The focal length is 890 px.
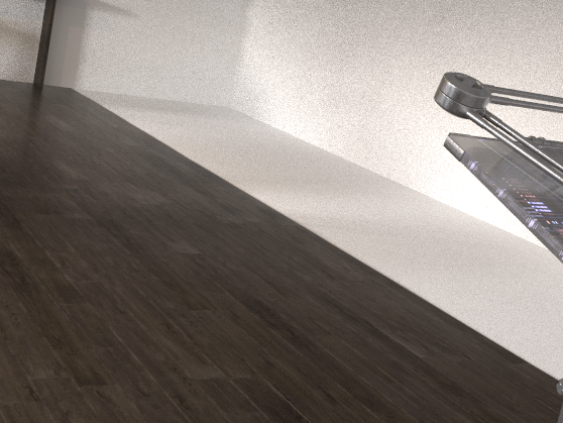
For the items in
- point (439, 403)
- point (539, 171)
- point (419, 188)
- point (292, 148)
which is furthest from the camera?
point (292, 148)

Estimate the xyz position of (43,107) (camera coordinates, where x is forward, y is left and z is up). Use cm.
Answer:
(672, 174, 77)

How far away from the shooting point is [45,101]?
700 cm

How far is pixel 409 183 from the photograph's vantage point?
6334mm

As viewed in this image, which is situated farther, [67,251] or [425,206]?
[425,206]

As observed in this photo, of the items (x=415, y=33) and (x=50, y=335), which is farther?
(x=415, y=33)

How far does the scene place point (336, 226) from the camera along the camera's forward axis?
4.80m

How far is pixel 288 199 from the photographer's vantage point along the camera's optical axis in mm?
5229

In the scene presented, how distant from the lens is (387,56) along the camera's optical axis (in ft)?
21.7

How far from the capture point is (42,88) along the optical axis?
7.62 meters

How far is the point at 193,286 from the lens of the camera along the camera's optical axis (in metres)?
3.44

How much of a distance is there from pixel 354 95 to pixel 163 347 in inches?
174

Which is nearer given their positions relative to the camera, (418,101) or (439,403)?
(439,403)

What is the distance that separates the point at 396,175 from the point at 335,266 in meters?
2.54

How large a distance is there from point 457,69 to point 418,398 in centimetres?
357

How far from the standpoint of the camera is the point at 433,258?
450 centimetres

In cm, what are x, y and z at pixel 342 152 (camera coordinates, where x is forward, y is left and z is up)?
(707, -48, 46)

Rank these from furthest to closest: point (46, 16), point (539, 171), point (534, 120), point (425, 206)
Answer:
point (46, 16) → point (425, 206) → point (534, 120) → point (539, 171)

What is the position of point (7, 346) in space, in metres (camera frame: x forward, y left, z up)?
(2.66, 0.77, -0.38)

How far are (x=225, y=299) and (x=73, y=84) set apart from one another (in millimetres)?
5094

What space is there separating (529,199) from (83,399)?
4.39ft

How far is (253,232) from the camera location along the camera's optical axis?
14.3 ft

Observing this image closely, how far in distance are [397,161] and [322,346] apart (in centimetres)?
356
